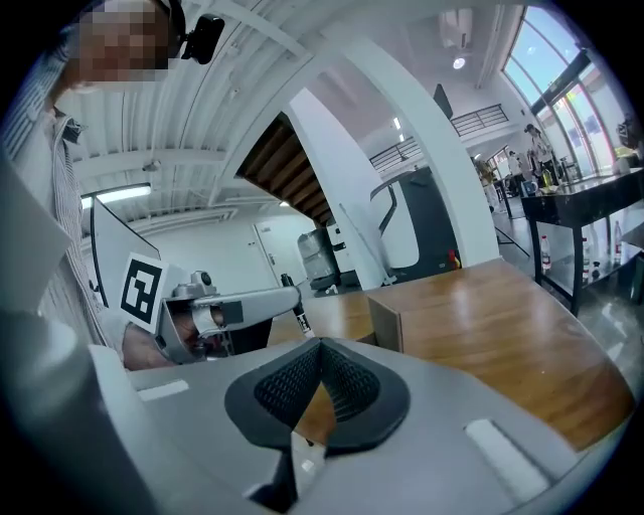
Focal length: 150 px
From this vantage point, how far off is the holder near (385, 322)?
The camera is 17.2cm from the holder near (385, 322).
For this photo, is the spot at pixel (232, 202) or the pen near (304, 322) closer to the camera?
The pen near (304, 322) is nearer.
Is it the case that the spot at pixel (395, 299) is closer to the camera than the spot at pixel (194, 275)?
No
Range to the spot at pixel (209, 328)?
11.4cm from the camera.
distance camera the spot at pixel (223, 176)
It's 186.1cm away.
Tell me how much more distant the spot at pixel (419, 189) is than the spot at pixel (280, 294).
About 90.3cm further away.
How distant is the pen near (304, 322) from the holder near (385, 322)?
Somewhere around 9.9cm.
Using depth, how far is the spot at pixel (194, 275) from the spot at pixel (419, 189)?
I get 142.5cm.
